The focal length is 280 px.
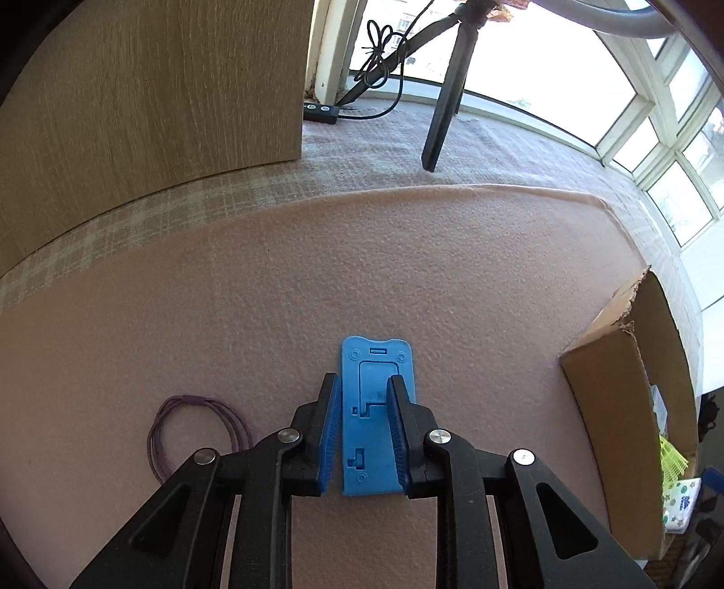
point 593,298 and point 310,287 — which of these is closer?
point 310,287

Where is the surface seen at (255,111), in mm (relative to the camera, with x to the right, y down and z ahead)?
(-74, -135, 146)

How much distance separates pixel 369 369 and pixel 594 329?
6.14 inches

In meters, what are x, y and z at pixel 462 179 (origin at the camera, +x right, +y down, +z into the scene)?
(0.093, -0.122, 0.231)

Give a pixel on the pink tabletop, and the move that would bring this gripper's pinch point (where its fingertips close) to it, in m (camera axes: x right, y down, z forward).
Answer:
(316,281), offset (-0.025, -0.050, 0.020)

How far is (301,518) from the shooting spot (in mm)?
98

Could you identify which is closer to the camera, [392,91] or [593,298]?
[593,298]

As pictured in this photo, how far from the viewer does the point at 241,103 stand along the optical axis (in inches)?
5.35

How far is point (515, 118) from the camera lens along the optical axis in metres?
0.366

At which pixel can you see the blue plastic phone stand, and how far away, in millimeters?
(372, 407), 119 millimeters

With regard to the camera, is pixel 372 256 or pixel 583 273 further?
pixel 583 273

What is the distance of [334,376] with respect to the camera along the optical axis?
0.111m

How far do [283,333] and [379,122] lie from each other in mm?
247

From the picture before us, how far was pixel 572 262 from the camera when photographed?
22.1 cm

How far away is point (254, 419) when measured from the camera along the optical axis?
0.114m

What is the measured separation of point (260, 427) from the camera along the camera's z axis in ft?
0.369

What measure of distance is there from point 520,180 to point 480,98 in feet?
0.715

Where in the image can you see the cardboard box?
[629,407]

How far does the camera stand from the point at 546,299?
0.187 m

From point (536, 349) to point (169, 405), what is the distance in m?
0.223
